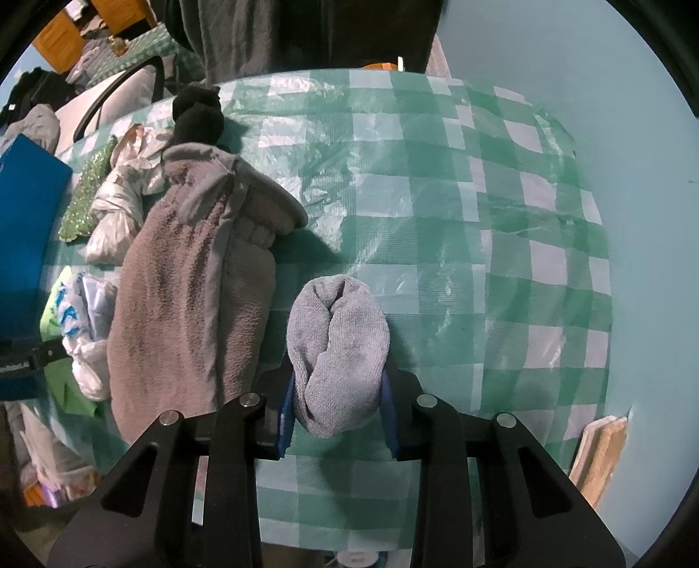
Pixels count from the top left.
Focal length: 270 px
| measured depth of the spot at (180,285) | 12 centimeters. |
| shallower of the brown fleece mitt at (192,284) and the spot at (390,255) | The brown fleece mitt at (192,284). |
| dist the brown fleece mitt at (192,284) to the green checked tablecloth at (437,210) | 15 centimeters. |
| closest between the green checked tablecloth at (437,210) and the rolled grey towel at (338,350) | The rolled grey towel. |
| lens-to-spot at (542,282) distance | 15 centimeters. |
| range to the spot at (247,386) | 13 centimeters. |
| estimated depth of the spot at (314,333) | 10 centimeters. |
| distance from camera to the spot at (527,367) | 14 centimeters. |
